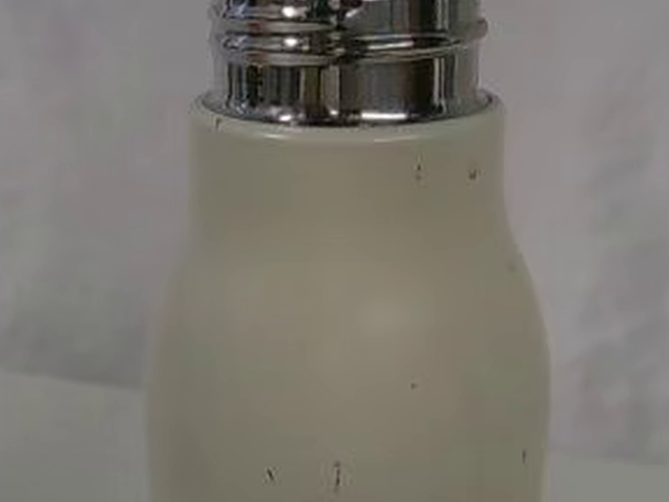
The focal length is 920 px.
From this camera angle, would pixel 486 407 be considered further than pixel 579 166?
No

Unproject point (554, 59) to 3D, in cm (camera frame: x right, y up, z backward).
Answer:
(12.2, 10.6, -51.2)

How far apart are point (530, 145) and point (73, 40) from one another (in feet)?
0.908

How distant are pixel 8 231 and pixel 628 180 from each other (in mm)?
380

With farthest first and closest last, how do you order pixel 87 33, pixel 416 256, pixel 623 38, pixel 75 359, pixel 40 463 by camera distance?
pixel 75 359
pixel 87 33
pixel 623 38
pixel 40 463
pixel 416 256

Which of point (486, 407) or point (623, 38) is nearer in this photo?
point (486, 407)

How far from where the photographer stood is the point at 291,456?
12.2 cm

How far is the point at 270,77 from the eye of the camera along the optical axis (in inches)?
4.64

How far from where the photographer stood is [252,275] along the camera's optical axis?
0.121 m

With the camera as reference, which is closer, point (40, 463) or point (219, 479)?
point (219, 479)

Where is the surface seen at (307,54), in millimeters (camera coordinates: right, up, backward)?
(-3, 25, -116)

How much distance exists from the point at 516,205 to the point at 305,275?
431mm

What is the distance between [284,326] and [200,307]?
0.014 meters

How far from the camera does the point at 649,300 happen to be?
1.759 ft

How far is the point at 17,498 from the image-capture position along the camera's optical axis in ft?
1.345

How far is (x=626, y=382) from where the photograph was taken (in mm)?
549

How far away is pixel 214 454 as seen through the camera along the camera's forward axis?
0.127 m

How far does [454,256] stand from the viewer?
0.400 ft

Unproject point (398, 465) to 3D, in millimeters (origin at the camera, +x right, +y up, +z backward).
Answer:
(8, -29, -123)

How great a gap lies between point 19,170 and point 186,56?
0.132 metres

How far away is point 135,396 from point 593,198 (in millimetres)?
286

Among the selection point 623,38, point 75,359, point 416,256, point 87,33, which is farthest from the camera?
point 75,359

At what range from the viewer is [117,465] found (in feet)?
1.465
